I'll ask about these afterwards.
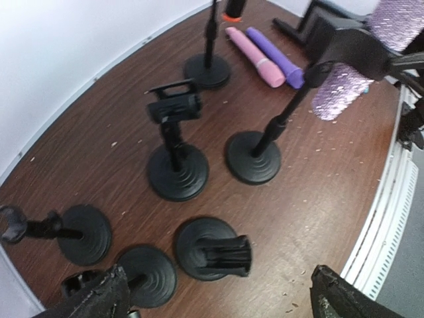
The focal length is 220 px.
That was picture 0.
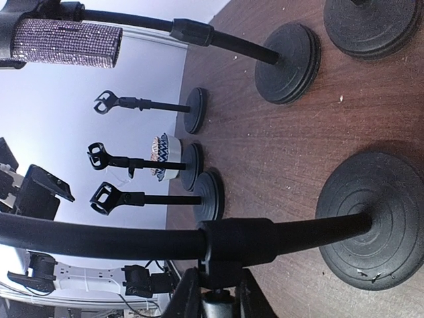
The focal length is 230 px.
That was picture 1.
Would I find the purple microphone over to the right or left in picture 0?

right

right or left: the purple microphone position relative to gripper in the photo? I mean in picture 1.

left

